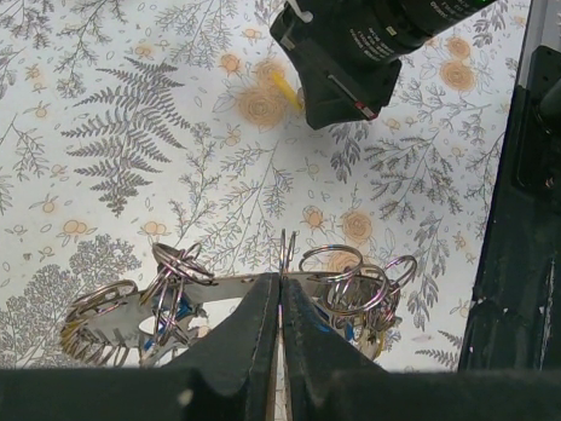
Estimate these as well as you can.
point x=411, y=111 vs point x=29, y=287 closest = point x=29, y=287
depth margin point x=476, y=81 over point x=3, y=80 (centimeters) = 10.2
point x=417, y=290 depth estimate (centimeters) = 39.6
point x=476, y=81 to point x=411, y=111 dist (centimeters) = 9.5
